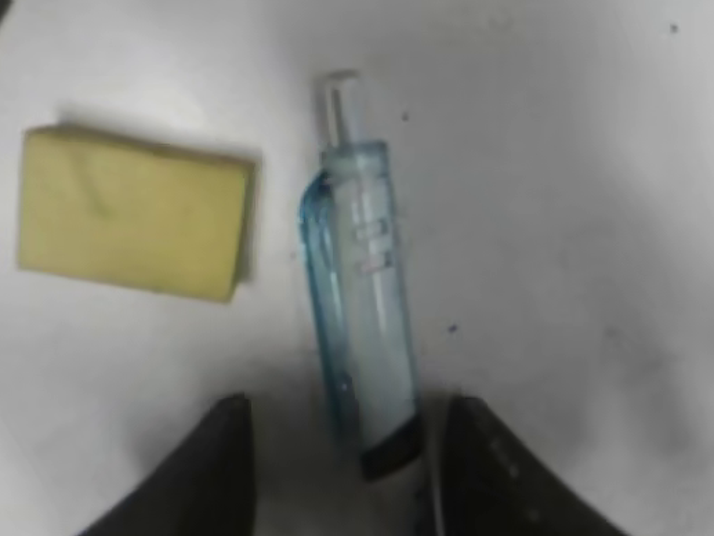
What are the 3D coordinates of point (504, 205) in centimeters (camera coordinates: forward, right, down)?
(11.5, 2.5, -1.1)

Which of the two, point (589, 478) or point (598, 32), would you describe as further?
point (589, 478)

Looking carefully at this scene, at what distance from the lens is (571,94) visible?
11.0 centimetres

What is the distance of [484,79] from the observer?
0.357 feet

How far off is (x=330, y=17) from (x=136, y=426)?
79 millimetres

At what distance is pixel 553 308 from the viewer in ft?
0.395

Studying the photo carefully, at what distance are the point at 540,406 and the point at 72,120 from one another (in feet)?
0.310

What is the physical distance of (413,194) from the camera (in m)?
0.114

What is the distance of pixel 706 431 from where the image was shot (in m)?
0.129

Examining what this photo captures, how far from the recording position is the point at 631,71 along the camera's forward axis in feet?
0.360

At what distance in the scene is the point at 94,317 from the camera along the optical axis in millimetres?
117

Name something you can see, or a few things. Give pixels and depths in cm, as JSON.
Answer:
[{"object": "yellow eraser", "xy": [136, 213], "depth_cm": 10.2}]

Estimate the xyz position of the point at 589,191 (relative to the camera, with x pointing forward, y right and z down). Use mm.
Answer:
(115, 39, -13)

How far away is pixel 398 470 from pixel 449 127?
5.6cm

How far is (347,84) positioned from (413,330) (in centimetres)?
4.4

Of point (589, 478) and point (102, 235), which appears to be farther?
point (589, 478)

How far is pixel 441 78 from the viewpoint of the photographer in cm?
10.9

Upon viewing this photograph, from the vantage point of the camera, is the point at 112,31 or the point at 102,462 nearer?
the point at 112,31
